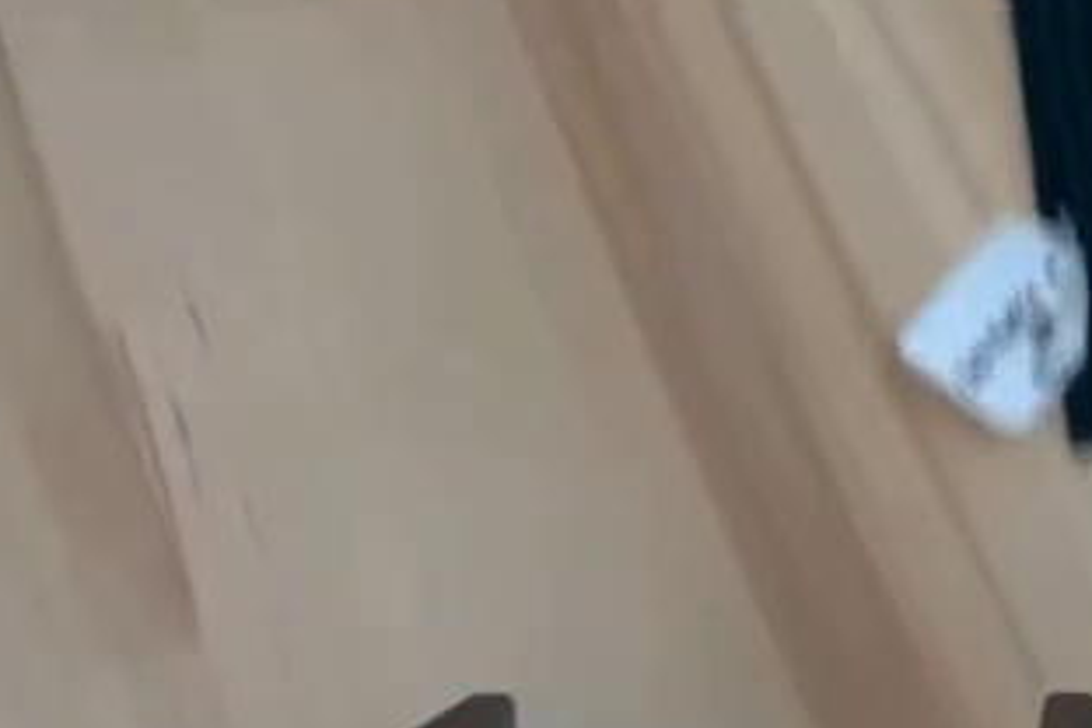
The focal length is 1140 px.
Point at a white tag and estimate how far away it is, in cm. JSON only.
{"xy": [995, 327], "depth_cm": 26.1}
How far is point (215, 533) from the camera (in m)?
0.24
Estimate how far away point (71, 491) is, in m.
0.24
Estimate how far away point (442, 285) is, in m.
0.26
